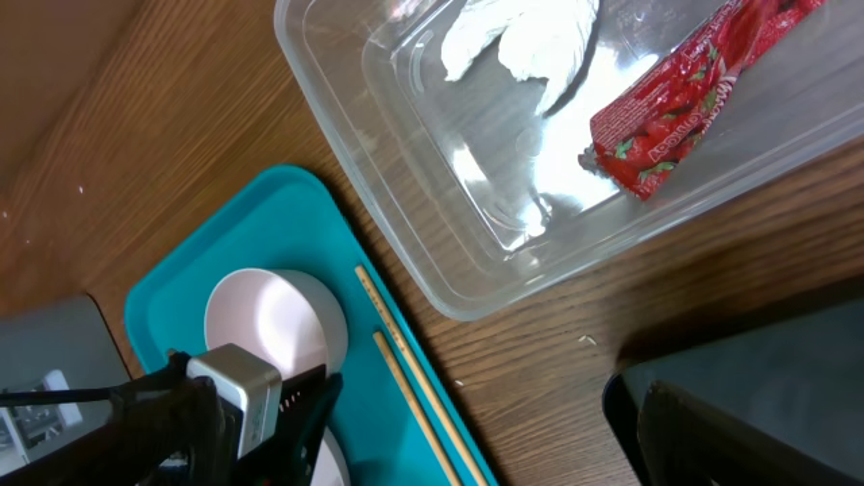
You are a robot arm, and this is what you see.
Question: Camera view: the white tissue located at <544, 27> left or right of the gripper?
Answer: right

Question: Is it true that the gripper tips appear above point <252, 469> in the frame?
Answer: yes

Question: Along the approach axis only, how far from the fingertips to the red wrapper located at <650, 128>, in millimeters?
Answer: 149 mm

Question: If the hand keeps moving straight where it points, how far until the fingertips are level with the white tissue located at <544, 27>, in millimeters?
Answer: 195 mm

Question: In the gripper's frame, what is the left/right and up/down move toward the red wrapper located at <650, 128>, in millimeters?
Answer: 109 mm right / 32 mm up

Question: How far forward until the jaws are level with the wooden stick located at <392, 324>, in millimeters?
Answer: 203 mm

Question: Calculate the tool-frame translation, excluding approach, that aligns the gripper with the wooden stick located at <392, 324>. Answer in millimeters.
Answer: 28 mm left / 123 mm down

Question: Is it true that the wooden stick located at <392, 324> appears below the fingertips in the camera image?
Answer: no

